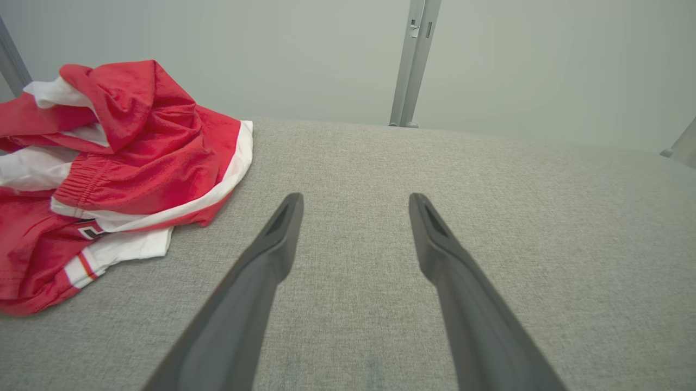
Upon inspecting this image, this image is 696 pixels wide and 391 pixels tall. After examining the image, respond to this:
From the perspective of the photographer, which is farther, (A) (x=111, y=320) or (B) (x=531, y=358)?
(A) (x=111, y=320)

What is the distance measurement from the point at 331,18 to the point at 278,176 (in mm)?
505

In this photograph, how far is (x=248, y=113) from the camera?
73.8cm

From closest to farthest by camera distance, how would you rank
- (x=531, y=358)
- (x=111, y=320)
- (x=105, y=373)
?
1. (x=531, y=358)
2. (x=105, y=373)
3. (x=111, y=320)

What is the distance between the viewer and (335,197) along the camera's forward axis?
10.68 inches

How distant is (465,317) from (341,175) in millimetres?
247

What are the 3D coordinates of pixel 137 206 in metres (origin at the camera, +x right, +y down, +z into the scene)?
(-0.158, 0.014, 0.194)

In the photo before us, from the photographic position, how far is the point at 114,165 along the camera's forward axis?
7.89 inches

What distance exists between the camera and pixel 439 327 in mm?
180

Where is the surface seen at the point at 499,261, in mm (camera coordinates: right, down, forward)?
(130, 64, 224)

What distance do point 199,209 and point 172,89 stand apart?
12.5 centimetres

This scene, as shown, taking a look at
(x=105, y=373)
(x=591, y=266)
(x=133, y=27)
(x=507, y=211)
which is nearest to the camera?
(x=105, y=373)

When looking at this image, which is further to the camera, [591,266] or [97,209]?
[591,266]

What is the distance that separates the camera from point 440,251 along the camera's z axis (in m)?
0.08

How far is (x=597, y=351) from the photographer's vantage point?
0.17 m

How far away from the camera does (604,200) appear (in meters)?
0.31

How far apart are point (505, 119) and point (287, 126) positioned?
67.8cm

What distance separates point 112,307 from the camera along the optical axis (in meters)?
0.17

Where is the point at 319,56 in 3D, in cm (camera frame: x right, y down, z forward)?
(-7.0, -32.9, 66.4)

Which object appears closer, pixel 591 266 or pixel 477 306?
pixel 477 306

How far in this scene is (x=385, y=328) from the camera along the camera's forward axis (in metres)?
0.18

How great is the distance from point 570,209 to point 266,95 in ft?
2.26

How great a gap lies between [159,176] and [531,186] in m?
0.39
